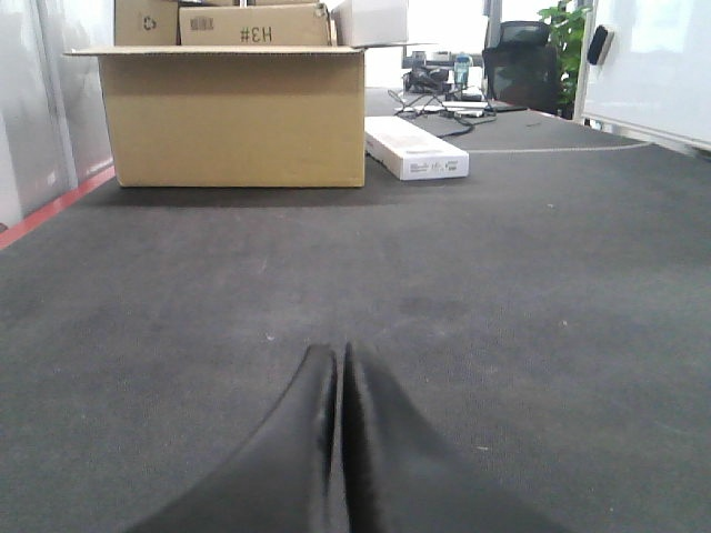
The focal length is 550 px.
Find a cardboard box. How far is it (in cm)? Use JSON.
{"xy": [233, 117], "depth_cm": 94.8}
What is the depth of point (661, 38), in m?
1.399
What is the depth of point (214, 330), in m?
0.511
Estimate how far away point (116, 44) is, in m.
0.967
